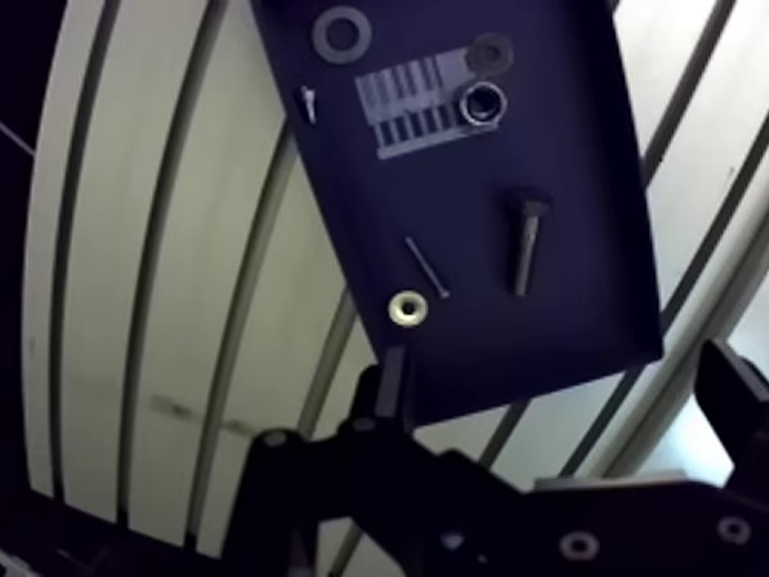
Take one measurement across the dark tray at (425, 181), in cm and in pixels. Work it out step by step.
True size: about 12.6 cm
Edges: (324, 217), (634, 135)
Apparent size = sqrt((634 - 324)^2 + (217 - 135)^2) = 321 px
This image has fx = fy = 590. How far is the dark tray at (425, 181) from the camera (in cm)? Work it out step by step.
Depth = focal length * true size / apparent size = 590 * 12.6 / 321 = 23.2 cm
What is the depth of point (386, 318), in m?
0.265
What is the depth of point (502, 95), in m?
0.219
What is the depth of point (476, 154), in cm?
24.0
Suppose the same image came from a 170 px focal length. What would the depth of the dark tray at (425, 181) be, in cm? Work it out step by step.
Depth = focal length * true size / apparent size = 170 * 12.6 / 321 = 6.7 cm
